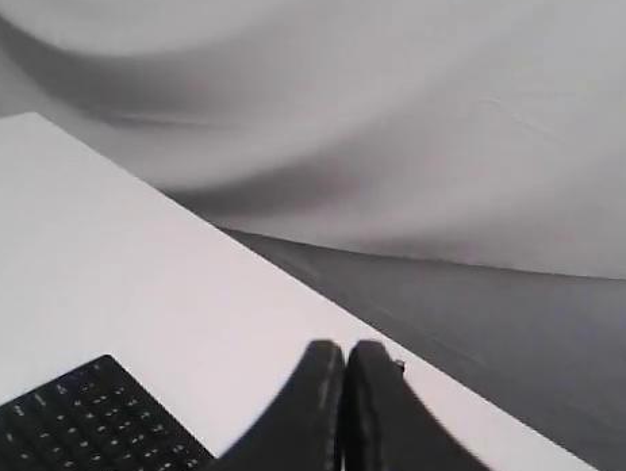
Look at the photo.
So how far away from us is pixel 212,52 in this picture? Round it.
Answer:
~108 centimetres
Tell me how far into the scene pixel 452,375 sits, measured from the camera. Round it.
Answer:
~104 centimetres
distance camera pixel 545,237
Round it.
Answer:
~86 centimetres
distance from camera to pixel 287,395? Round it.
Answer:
~9 centimetres
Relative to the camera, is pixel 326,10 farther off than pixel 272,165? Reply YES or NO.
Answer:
NO
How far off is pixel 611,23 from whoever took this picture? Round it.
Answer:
~72 centimetres
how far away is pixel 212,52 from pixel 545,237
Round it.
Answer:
~59 centimetres
